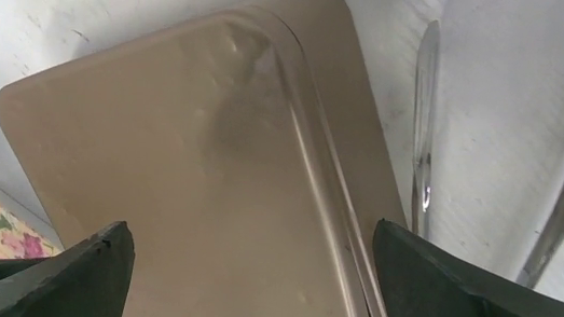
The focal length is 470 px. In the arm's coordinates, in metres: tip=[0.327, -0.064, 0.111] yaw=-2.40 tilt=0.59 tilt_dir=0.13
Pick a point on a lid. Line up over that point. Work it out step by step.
Lid: at (164, 132)
Spot straight below the gripper: (291, 180)
Error right in the image ~ -0.058 m
Error up in the image ~ 0.005 m
Image right, in the arm's axes = (cos(yaw), sin(yaw)) = (cos(-2.40), sin(-2.40)) = (-0.737, -0.675)
Image up, in the arm's axes = (-sin(yaw), cos(yaw)) = (0.675, -0.737)
Move = error right * image right + error up * image up = -0.058 * (-0.737, -0.675) + 0.005 * (0.675, -0.737) = (0.046, 0.035) m
New position = tip + move = (0.327, -0.064) + (0.046, 0.035) = (0.373, -0.029) m
Distance to move = sqrt(0.046**2 + 0.035**2) = 0.058 m
Already lined up (within 0.02 m)? 0.058 >= 0.02, so no
